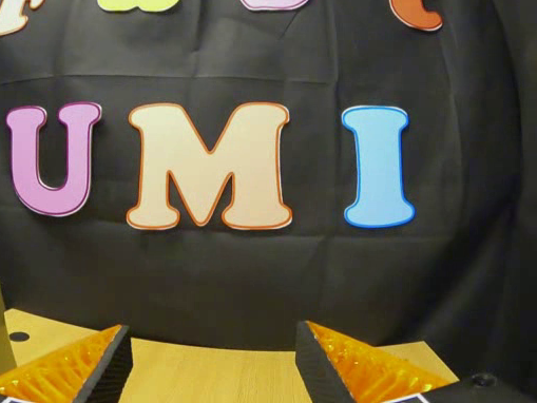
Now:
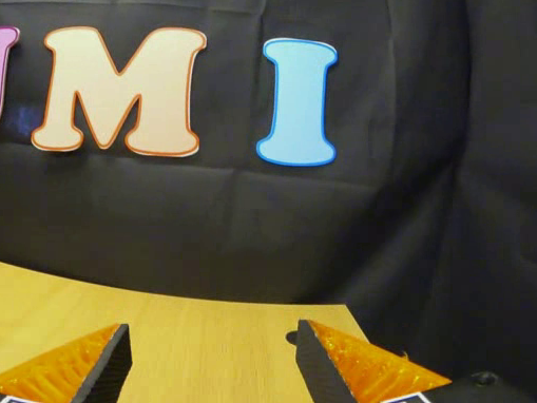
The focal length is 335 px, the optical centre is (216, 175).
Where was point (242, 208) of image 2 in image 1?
[335, 270]
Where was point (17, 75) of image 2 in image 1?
[102, 153]
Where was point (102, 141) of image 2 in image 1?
[199, 219]
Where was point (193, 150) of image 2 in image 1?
[287, 222]
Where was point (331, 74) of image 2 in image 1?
[405, 137]
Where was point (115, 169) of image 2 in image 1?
[212, 243]
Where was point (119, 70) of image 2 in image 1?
[209, 148]
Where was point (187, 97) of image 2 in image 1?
[277, 172]
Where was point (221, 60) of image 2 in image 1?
[304, 133]
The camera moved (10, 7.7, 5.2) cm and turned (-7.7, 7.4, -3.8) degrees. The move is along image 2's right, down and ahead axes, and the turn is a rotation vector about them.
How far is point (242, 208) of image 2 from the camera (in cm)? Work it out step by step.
Same point in image 1: (335, 270)
Lens distortion: too large to triangulate
Estimated depth ≈ 65.9 cm
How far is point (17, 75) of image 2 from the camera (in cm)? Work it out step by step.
Same point in image 1: (102, 153)
Lens distortion: too large to triangulate
Estimated depth ≈ 61.9 cm
